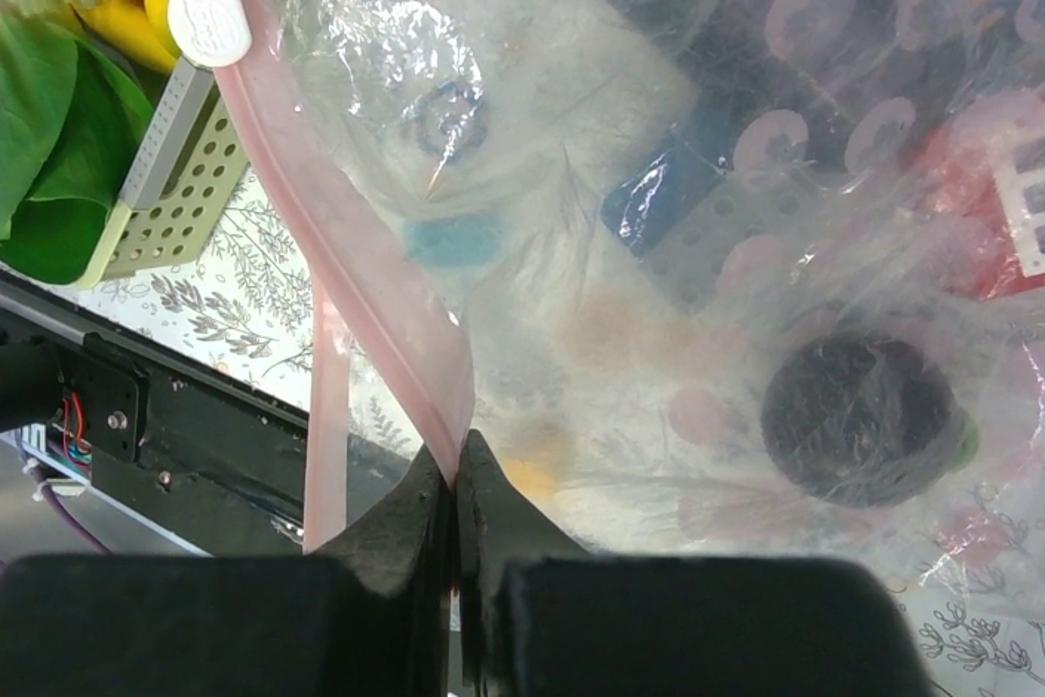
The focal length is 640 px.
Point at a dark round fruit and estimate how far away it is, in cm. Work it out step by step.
Pixel: (860, 420)
Edges: (791, 352), (925, 487)
Apparent size = √((925 − 791)² + (487 − 352)²) = 190 px
Real size ≈ 7.9 cm
Distance = focal length × real size ÷ apparent size = 640 × 7.9 ÷ 190 = 26.6 cm
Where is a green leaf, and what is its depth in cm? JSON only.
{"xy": [33, 119], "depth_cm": 29.9}
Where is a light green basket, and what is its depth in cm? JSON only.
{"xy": [174, 223], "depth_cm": 36.6}
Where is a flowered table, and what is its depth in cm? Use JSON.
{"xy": [255, 304], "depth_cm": 40.4}
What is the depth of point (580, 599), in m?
0.033
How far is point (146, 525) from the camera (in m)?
0.492
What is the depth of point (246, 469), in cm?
43.3
